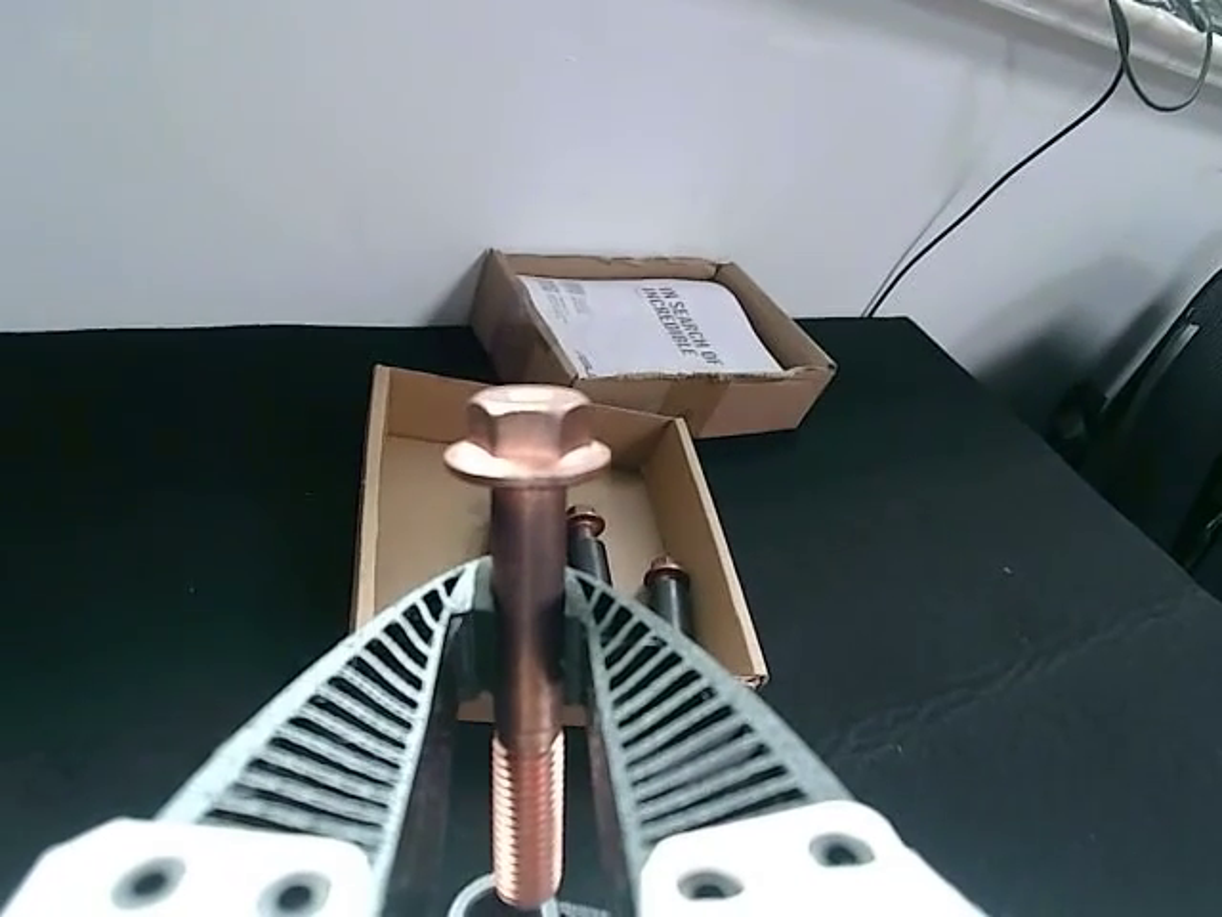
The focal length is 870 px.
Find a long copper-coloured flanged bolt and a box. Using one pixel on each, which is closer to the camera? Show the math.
Long copper-coloured flanged bolt: at (527, 447), depth ≈ 11.4 cm
Box: at (718, 405), depth ≈ 49.3 cm
Comparison: 11.4 < 49.3
Answer: long copper-coloured flanged bolt
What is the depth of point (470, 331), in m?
0.507
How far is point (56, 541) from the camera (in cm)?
30.5
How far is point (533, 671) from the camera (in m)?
0.120
